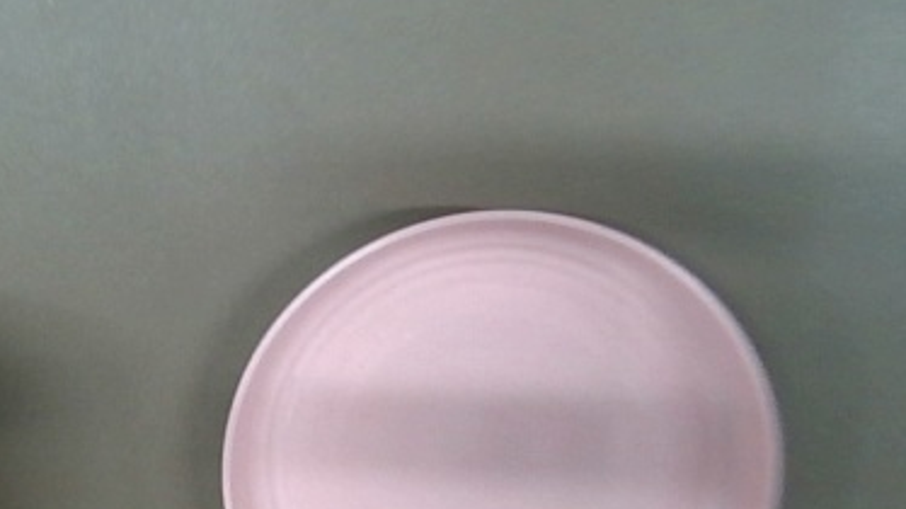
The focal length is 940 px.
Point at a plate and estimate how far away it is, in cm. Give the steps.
Location: (505, 447)
Edge pixels: (224, 469), (781, 469)
Size in the image = 781 - 224 = 557 px
Real size ~ 20.7 cm
Distance = focal length * real size / size in the image = 940 * 20.7 / 557 = 34.9 cm
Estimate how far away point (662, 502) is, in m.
0.359
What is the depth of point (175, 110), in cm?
33.3
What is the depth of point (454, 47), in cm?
32.4
